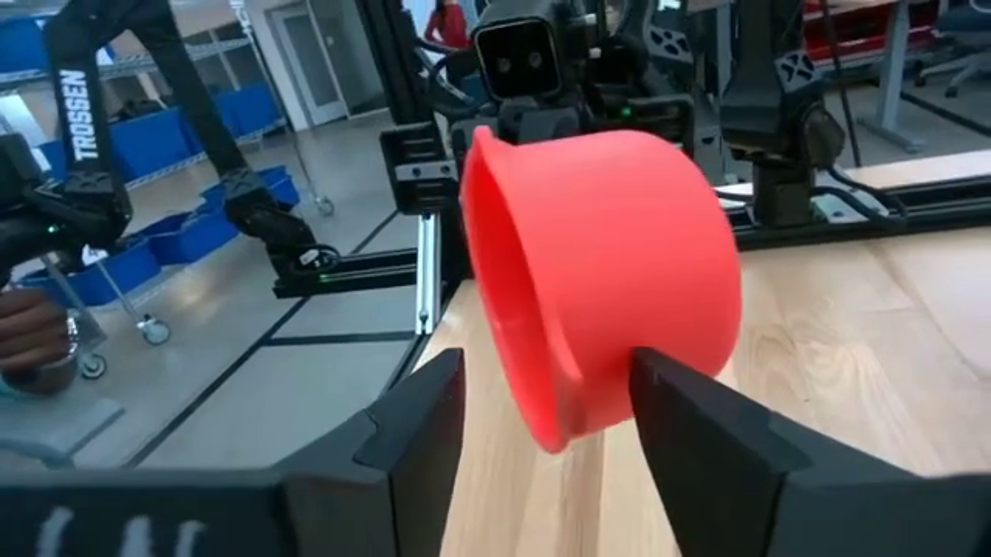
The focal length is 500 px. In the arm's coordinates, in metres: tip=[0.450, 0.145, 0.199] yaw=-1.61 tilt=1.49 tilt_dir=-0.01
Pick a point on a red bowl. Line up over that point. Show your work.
Red bowl: pixel (610, 265)
Going straight down, the gripper lands at: (545, 366)
Offset right in the picture ≈ 0.020 m
Offset up in the picture ≈ 0.012 m
Picture right, in the arm's axes = (cos(yaw), sin(yaw)) = (cos(-1.61), sin(-1.61)) = (-0.039, -0.999)
Picture up, in the arm's axes = (-sin(yaw), cos(yaw)) = (0.999, -0.039)
Move = offset right · picture right + offset up · picture up = 0.020 · (-0.039, -0.999) + 0.012 · (0.999, -0.039) = (0.011, -0.020) m
Target = tip + move = (0.450, 0.145) + (0.011, -0.020) = (0.461, 0.125) m
Distance to move = √(0.011² + (-0.020)²) = 0.023 m
Already lined up (within 0.02 m)? 0.023 ≥ 0.02, so no
